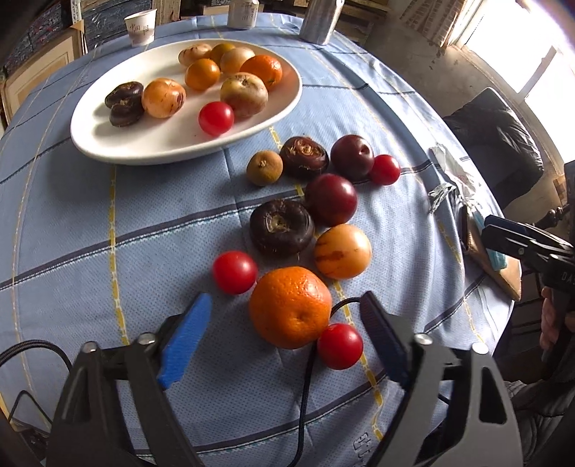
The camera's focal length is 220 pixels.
In terms of distance from the camera, by what margin does the spot at pixel column 199, row 56 exceed the spot at pixel column 254, row 281?
60 mm
For the log: distance between the spot at pixel column 199, row 56 and the spot at pixel column 473, row 267?
426 mm
Under 200 mm from the camera, the spot at pixel column 402, row 125? Yes or no?
no
